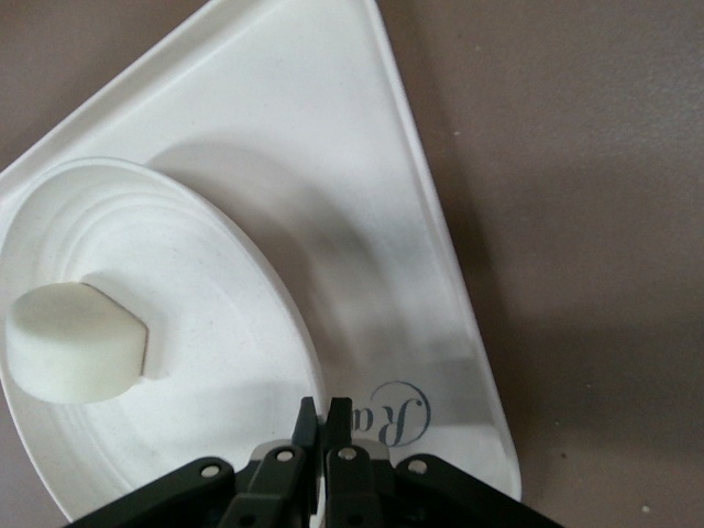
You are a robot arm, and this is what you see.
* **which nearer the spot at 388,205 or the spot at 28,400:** spot at 388,205
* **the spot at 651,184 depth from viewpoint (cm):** 11.9
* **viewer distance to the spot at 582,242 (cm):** 13.0
